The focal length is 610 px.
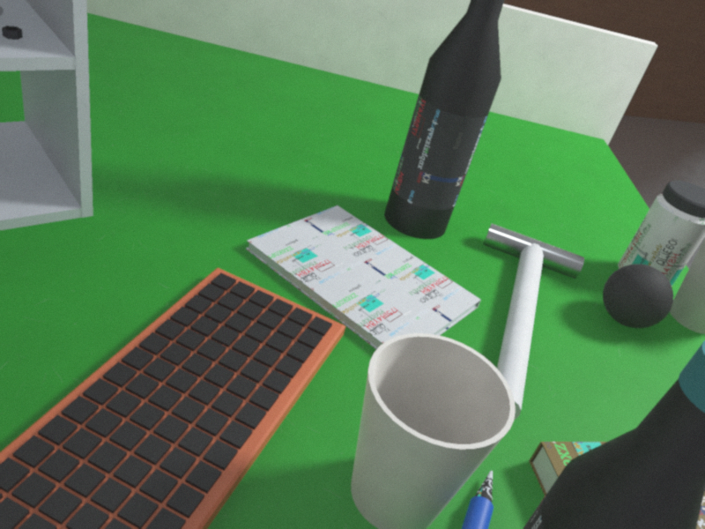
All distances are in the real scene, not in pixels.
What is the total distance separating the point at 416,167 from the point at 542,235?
0.216 meters

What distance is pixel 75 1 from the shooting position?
18.85 inches

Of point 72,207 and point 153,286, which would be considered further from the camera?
point 72,207

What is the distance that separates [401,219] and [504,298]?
0.476ft

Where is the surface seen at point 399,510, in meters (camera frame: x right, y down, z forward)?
(0.029, 0.150, 0.374)

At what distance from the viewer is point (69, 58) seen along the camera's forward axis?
19.74 inches

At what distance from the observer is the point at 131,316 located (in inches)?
19.72

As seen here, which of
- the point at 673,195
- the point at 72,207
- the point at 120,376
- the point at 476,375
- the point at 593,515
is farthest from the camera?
the point at 673,195

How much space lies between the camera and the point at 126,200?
2.073 ft

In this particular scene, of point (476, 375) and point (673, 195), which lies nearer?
point (476, 375)

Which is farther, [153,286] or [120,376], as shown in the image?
[153,286]

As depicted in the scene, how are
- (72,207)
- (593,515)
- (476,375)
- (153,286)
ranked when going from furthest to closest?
(72,207)
(153,286)
(476,375)
(593,515)

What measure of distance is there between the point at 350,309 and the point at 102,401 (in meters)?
0.224

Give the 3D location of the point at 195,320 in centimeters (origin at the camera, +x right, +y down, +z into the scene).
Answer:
(-12.7, 4.5, 49.3)

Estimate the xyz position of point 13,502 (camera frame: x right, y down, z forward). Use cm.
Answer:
(-18.9, 13.2, 34.2)

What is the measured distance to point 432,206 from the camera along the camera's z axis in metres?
0.674

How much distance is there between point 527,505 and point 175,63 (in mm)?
826

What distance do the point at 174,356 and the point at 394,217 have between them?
0.328m

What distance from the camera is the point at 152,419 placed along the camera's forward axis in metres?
0.405

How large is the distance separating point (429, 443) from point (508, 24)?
88.5cm

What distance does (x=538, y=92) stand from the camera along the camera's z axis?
3.554 feet

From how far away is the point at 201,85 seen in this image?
91.5 cm

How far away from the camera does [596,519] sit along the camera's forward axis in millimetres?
259
